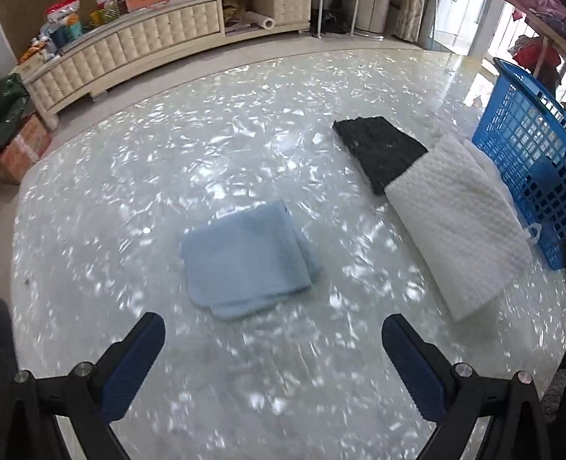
**Camera-to-folded light blue cloth seen at 247,259 range, in centimetres? A rough figure will do.**
19 centimeters

**From the camera, how far is the black cloth seen at 379,148, in centimetres? A rough figure will do.**
24 centimeters

**Estimate the distance from the camera to the pearly white table seen at 108,175. (Unit: centimetres) A rough figure will do.**
23 centimeters

**how about the white waffle-textured towel seen at 457,230, is it farther than 9 centimeters from the camera**
yep

